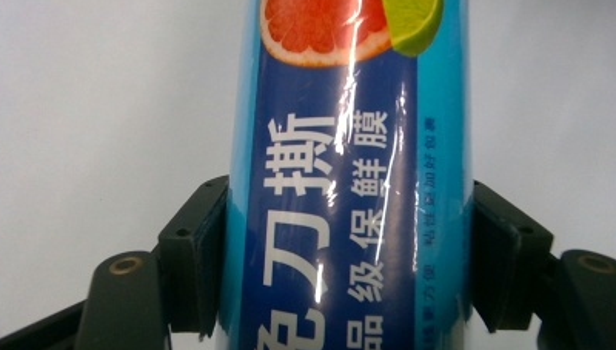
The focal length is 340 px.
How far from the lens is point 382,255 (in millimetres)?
59

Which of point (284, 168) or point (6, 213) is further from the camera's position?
point (6, 213)

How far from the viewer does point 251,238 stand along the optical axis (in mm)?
67

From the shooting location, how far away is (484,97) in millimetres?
167

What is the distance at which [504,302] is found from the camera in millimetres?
68

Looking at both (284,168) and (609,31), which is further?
(609,31)

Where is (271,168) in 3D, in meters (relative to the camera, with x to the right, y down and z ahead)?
(-0.007, -0.001, 0.066)

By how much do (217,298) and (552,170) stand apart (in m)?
0.160

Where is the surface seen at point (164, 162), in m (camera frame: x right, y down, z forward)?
(-0.073, -0.006, 0.169)

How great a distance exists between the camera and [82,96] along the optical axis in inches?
7.11

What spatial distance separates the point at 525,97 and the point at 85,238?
0.228m

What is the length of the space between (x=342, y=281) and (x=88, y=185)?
0.161 metres

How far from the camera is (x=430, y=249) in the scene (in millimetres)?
61

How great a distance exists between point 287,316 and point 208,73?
0.152 meters

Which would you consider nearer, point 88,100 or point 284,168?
point 284,168

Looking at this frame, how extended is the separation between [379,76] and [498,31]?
0.151 m

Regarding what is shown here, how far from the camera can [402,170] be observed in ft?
0.203

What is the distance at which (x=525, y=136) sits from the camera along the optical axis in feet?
0.529

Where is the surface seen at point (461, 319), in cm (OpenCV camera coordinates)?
(3.0, 2.9, 6.6)

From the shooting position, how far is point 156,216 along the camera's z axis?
16.2cm

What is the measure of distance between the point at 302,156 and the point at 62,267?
0.159 m
